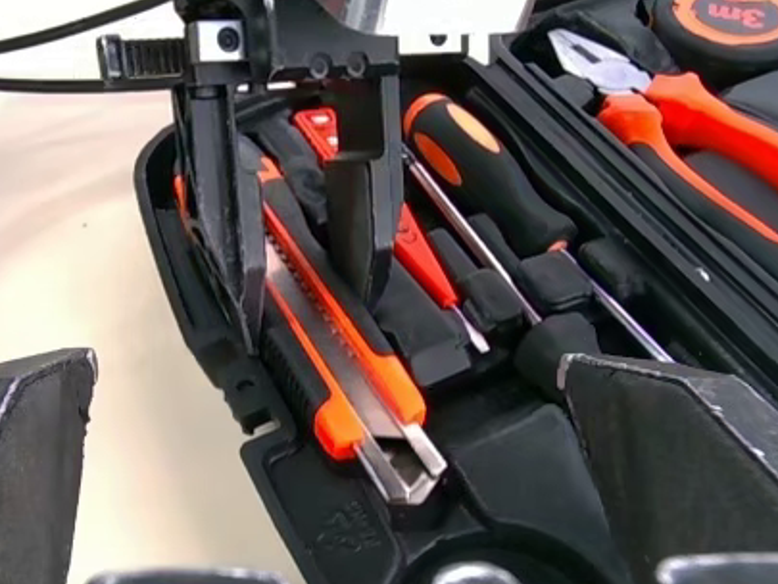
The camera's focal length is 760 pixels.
Could you tell me whether the screwdriver handle at (477, 171) would fit into a gap 0.4 inches wide?
Answer:
Nope
